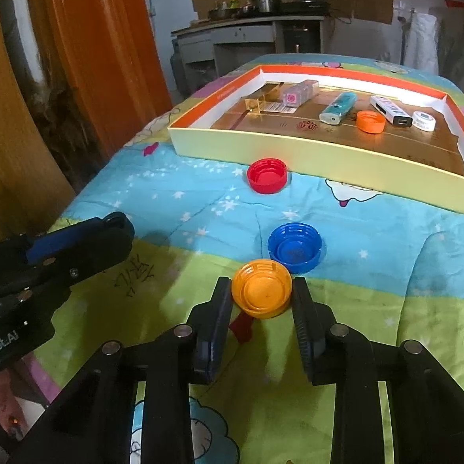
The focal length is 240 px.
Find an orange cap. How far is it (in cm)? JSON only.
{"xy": [262, 284], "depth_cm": 12.2}
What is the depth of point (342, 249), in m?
0.142
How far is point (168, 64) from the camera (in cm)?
217.1
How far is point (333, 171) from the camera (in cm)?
17.6
